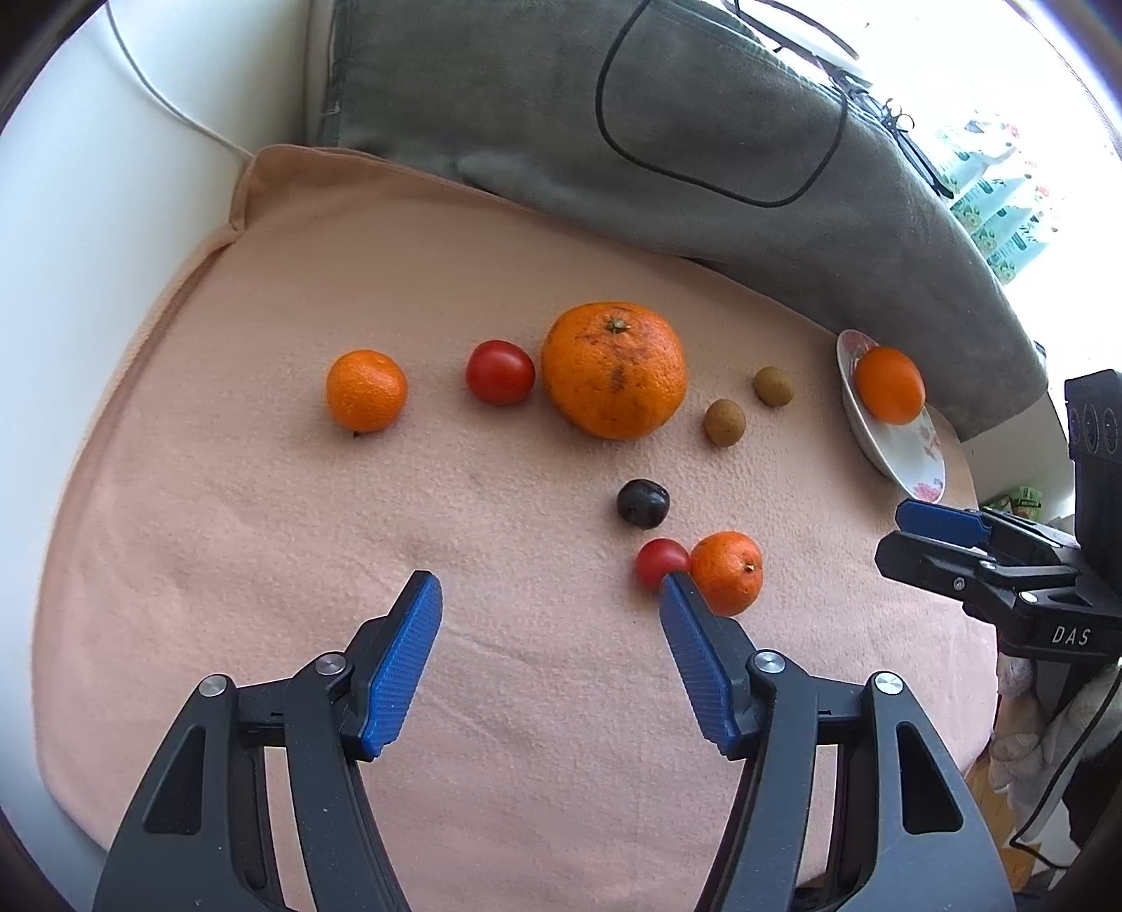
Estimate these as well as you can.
<question>Which appears later when sweeping across the photo from left to right, the small mandarin at pixel (365,389) or the large orange at pixel (614,370)?</question>
<answer>the large orange</answer>
<question>From the viewpoint of someone looking out from the camera, is the peach cloth at pixel (281,533) on their right or left?</question>
<answer>left</answer>
